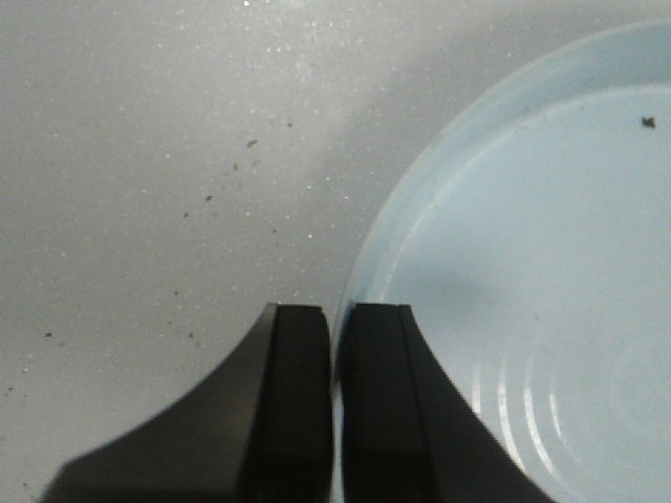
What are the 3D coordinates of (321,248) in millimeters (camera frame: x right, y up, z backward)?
(-4, -5, -136)

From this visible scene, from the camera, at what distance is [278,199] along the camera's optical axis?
5.34 inches

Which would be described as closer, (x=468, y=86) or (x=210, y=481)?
(x=210, y=481)

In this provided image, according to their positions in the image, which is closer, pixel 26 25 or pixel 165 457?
pixel 165 457

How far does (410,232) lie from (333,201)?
0.022 meters

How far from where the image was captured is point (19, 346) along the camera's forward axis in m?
0.133

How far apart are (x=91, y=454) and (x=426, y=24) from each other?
122 millimetres

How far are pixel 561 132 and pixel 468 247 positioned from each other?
39 mm

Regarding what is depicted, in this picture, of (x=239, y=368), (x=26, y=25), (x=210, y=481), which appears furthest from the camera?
(x=26, y=25)

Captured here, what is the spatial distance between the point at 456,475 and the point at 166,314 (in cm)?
9.0

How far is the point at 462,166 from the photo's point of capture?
13.5 cm

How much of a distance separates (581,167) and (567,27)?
3.8 centimetres

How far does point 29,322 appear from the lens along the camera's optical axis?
0.435 ft

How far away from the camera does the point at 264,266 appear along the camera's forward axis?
13.6 centimetres

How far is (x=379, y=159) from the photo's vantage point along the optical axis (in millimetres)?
137

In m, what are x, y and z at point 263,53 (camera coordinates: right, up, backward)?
(-0.019, 0.046, -0.135)

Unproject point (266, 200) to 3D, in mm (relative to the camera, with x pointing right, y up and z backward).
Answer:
(-18, 7, -135)

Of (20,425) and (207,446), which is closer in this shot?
(207,446)

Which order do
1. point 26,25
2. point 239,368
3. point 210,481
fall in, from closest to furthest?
1. point 210,481
2. point 239,368
3. point 26,25

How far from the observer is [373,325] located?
105 mm

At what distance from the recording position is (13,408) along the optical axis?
13.3 cm

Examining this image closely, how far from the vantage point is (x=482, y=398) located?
136mm

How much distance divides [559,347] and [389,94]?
8.0 cm
